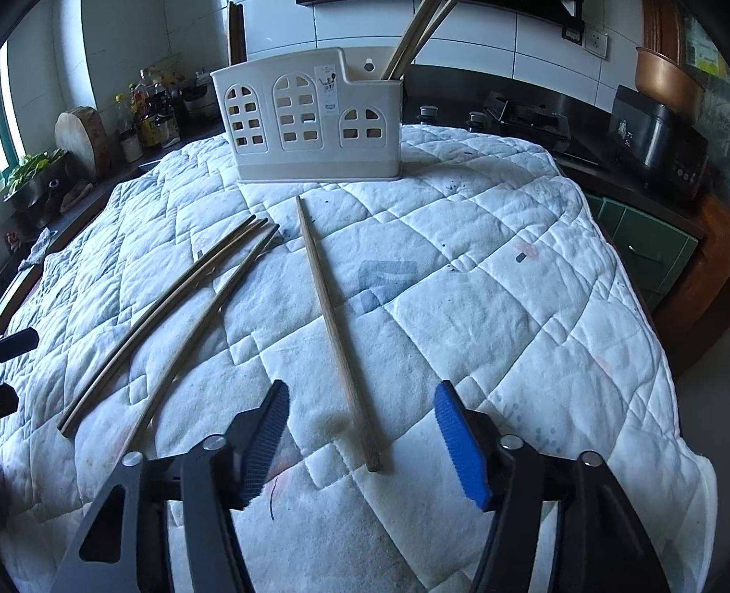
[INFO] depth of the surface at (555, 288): 18 centimetres.
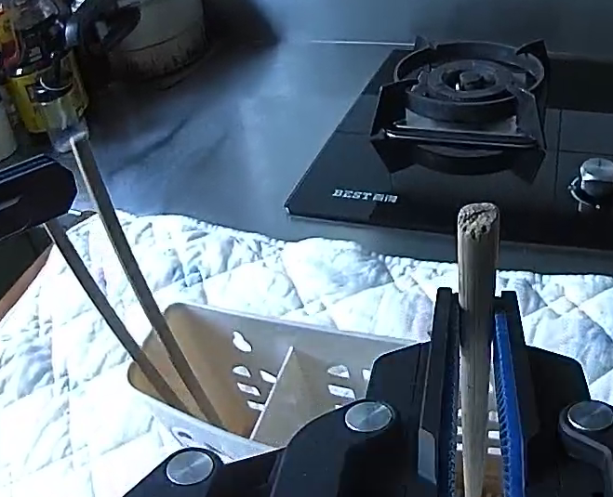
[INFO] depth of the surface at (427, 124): 66 centimetres.
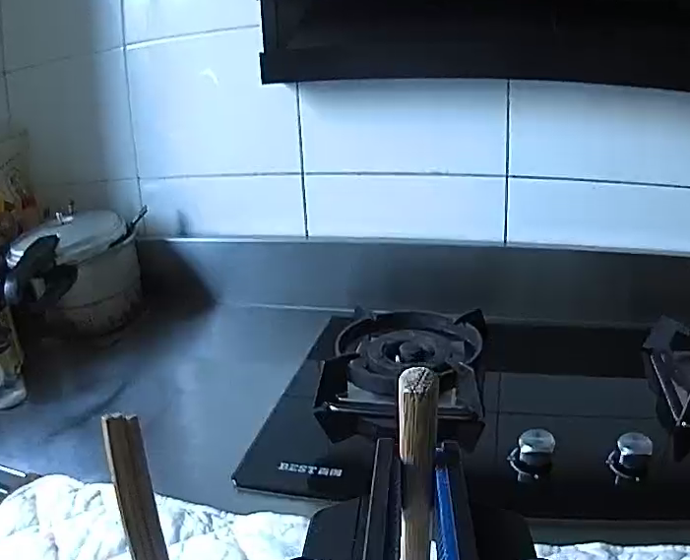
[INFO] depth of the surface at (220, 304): 108 centimetres.
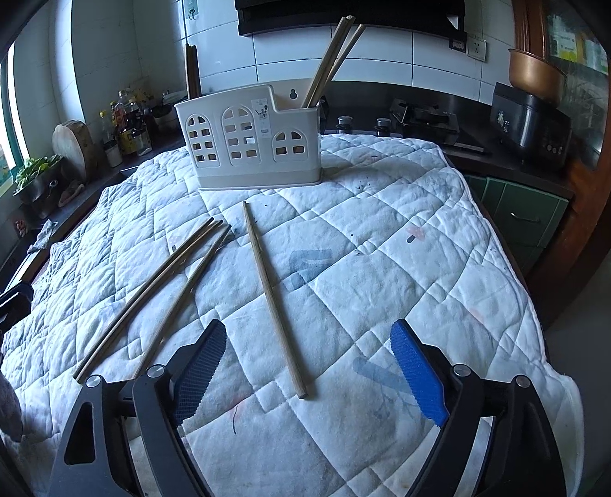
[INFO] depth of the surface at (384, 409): 12 centimetres.
